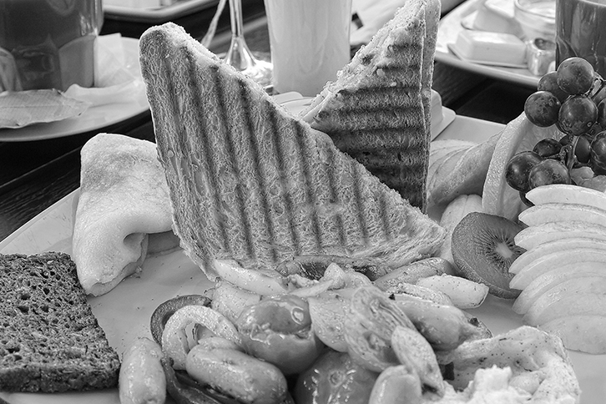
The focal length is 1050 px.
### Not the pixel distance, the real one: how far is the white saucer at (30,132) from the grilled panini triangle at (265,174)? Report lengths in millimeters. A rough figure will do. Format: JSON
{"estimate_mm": 162}

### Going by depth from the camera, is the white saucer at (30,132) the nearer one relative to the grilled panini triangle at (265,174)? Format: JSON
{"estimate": false}

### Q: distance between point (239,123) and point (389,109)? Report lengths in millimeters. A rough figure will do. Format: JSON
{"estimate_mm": 68}

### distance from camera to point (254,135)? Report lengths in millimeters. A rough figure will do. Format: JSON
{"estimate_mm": 455}

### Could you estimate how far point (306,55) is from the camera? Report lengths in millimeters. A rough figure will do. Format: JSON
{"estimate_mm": 613}

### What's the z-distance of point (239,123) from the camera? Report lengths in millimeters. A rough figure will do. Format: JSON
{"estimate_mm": 454}

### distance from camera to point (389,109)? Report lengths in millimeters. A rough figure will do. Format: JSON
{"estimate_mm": 471}

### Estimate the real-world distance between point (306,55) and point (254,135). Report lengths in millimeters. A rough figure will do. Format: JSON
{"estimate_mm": 166}

